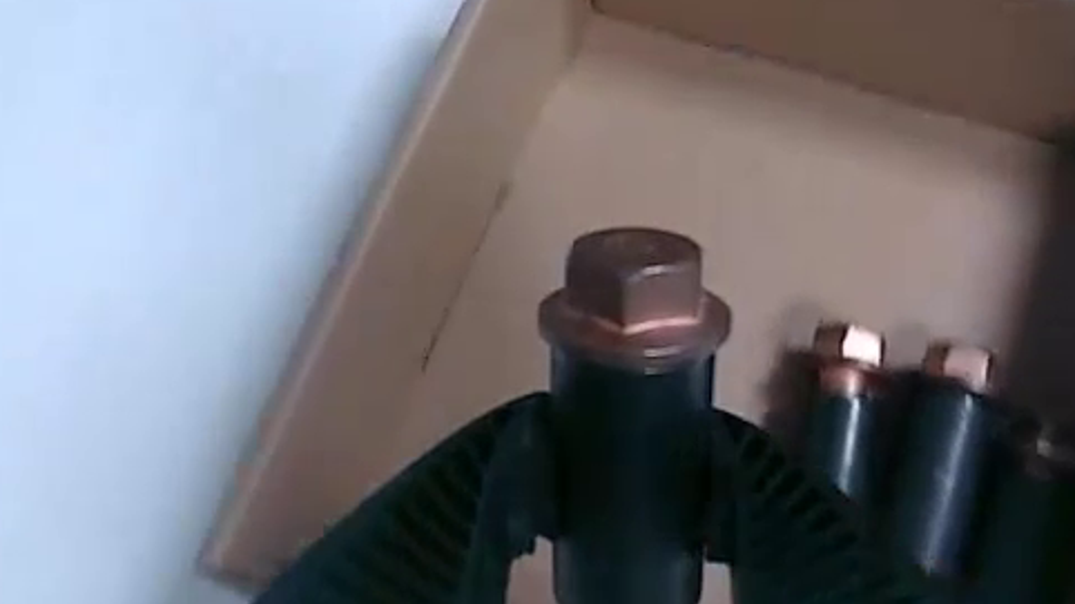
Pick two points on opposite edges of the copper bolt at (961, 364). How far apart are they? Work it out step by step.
Actual span ≈ 1.4 cm
Opposite edges: (926, 351), (993, 376)
Span in pixels = √((993 − 926)² + (376 − 351)²) = 72 px
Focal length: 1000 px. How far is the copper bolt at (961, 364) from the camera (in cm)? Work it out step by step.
Distance from the camera = focal length × actual span ÷ span in pixels = 1000 × 1.4 ÷ 72 = 19.4 cm
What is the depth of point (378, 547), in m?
0.103
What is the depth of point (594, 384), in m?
0.120
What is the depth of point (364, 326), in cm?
20.6
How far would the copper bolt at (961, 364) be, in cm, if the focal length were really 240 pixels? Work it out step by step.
Distance from the camera = focal length × actual span ÷ span in pixels = 240 × 1.4 ÷ 72 = 4.7 cm
